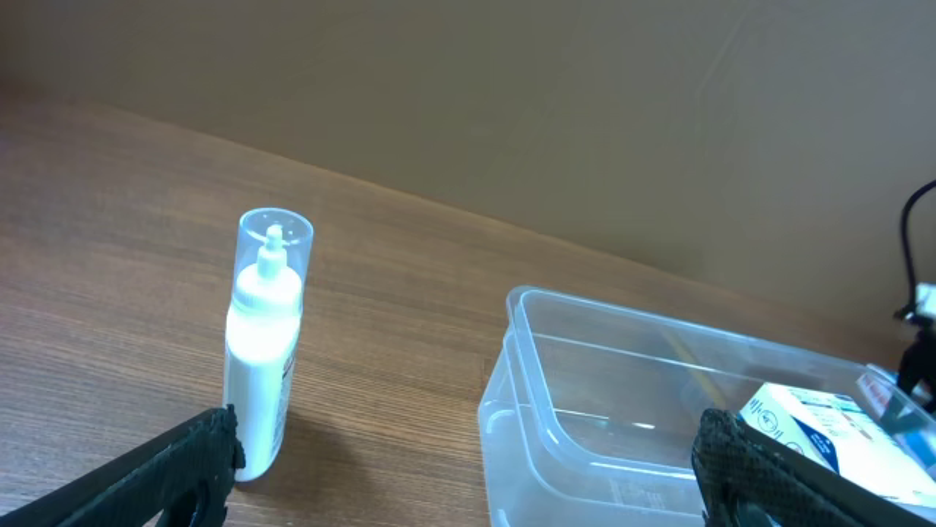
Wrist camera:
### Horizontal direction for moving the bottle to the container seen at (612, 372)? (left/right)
right

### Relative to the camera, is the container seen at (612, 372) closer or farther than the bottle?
farther

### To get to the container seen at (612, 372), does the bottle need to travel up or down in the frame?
down

